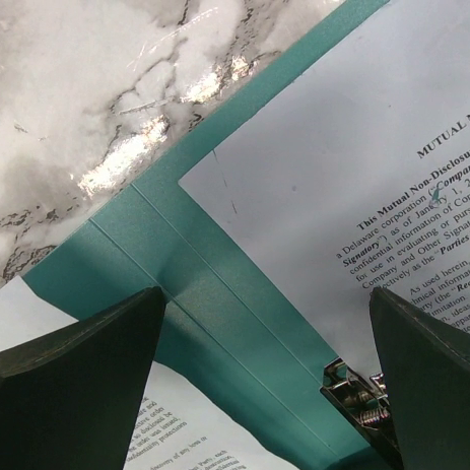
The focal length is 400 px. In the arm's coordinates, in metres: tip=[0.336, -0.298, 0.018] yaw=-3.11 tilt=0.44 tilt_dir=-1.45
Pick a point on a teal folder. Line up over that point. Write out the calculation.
Teal folder: pixel (202, 284)
Where the gripper would land: (259, 295)
Gap right in the image: about -0.021 m
Gap up in the image: about 0.005 m
Image right, in the arm's axes = (cos(yaw), sin(yaw)) = (cos(-3.11), sin(-3.11)) = (-1.000, -0.032)
Image up, in the arm's axes = (-sin(yaw), cos(yaw)) = (0.032, -1.000)
Move = gap right * image right + gap up * image up = -0.021 * (-1.000, -0.032) + 0.005 * (0.032, -1.000) = (0.021, -0.004) m
New position = tip + move = (0.336, -0.298) + (0.021, -0.004) = (0.357, -0.302) m
Distance to move = sqrt(0.021^2 + (-0.004)^2) = 0.021 m
Lined up already (within 0.02 m)? 0.021 >= 0.02, so no
